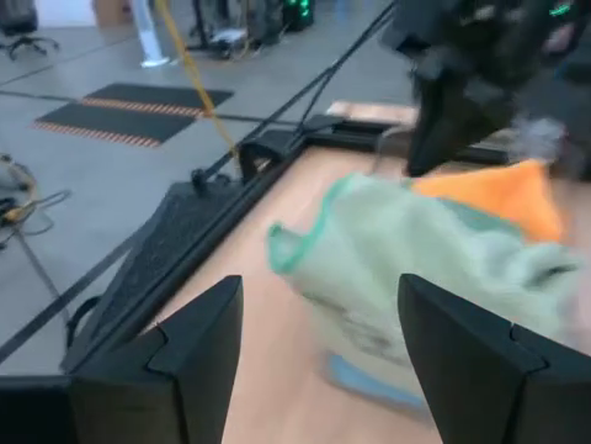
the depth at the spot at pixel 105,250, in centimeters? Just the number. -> 187.2
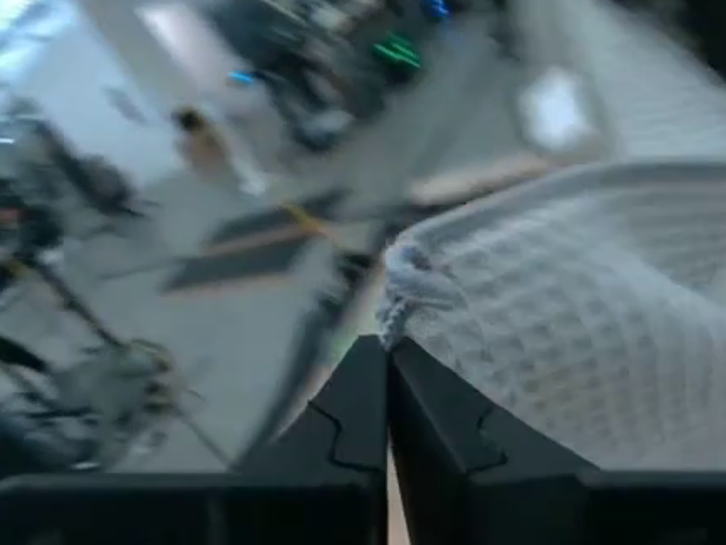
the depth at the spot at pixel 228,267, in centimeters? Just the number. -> 375.4
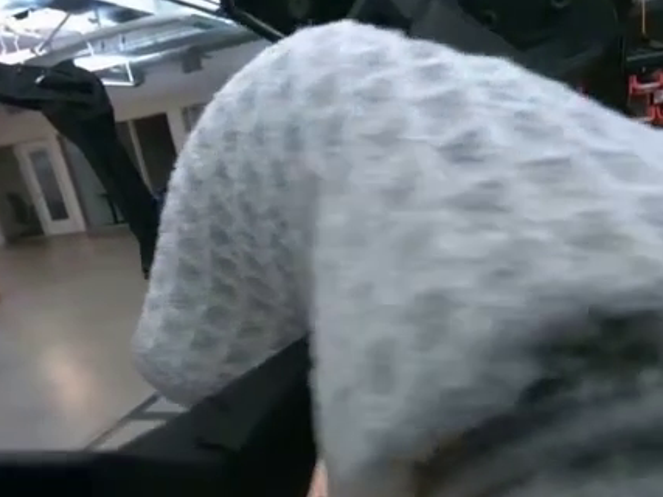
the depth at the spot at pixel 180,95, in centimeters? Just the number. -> 477.4
